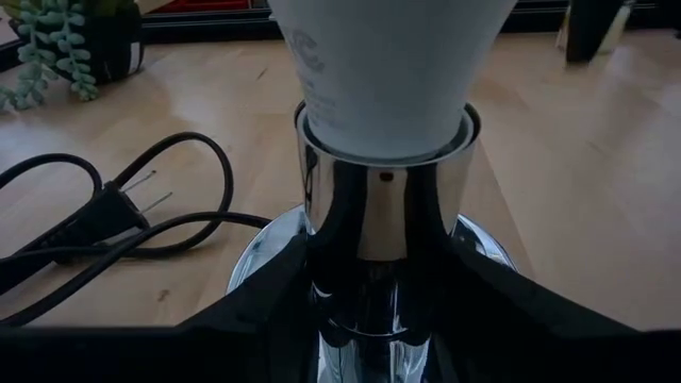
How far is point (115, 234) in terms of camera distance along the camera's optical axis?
6.49 inches

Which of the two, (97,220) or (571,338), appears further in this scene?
(97,220)

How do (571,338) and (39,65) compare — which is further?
(39,65)

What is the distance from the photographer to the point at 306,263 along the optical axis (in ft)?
0.288

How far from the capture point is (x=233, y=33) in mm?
394

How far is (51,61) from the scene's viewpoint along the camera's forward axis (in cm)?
26.6

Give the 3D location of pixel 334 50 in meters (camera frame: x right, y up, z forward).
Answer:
(-0.001, 0.024, 0.058)

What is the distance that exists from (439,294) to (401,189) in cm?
3.7

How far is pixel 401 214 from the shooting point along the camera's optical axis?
0.076m

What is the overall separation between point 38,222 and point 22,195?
32mm

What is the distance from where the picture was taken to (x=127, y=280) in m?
0.149

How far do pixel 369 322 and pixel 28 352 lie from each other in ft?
0.236

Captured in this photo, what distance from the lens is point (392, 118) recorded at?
0.065m

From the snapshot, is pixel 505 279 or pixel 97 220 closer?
pixel 505 279

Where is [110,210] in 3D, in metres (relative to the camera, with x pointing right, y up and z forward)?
(-0.112, -0.008, 0.164)

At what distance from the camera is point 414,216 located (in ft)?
0.253

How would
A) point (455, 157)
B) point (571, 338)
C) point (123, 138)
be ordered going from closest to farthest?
point (571, 338) < point (455, 157) < point (123, 138)

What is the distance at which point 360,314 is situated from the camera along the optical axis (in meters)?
0.092

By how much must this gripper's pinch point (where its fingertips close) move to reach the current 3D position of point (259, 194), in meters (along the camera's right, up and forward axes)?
(-0.055, 0.019, 0.072)

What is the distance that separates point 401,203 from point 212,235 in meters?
0.121

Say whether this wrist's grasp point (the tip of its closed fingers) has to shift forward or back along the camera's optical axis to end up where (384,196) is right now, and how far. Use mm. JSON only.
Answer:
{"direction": "back", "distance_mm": 36}

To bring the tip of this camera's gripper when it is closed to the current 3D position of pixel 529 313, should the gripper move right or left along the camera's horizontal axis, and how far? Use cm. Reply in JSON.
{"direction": "right", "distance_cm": 2.4}

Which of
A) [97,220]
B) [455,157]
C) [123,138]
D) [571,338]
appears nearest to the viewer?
[571,338]

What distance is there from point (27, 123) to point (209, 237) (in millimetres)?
208

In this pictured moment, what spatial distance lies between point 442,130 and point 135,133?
0.233m

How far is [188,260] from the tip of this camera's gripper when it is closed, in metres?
0.094

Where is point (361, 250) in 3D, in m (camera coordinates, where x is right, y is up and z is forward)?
(0.004, -0.014, 0.083)
